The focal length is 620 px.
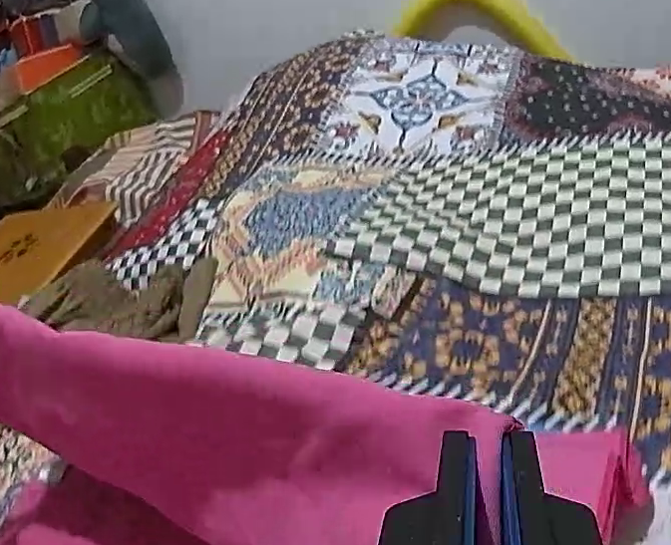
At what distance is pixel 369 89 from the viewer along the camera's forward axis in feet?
2.366

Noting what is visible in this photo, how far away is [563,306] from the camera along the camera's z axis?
15.98 inches

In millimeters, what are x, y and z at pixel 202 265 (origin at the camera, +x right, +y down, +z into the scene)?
(-125, -7, 572)

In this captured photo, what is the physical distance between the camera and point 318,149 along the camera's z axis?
0.678 m

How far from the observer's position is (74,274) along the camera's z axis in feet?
1.955

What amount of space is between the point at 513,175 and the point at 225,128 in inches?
16.42

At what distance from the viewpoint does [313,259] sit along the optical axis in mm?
481

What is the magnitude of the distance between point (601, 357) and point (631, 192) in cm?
18.1

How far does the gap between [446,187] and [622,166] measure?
0.164m

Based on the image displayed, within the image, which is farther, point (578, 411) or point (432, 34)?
point (432, 34)

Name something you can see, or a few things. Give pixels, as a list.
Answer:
- pants [218,420]

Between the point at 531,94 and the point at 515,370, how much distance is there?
0.376m

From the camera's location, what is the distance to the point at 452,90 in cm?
69.1

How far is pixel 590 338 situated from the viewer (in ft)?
1.220

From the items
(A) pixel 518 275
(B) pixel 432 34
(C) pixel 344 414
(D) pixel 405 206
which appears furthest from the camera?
(B) pixel 432 34

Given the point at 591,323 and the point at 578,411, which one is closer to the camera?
the point at 578,411

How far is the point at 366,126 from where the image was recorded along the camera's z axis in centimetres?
68.2

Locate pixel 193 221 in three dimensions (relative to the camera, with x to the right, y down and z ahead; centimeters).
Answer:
(-15.2, -5.4, 64.7)
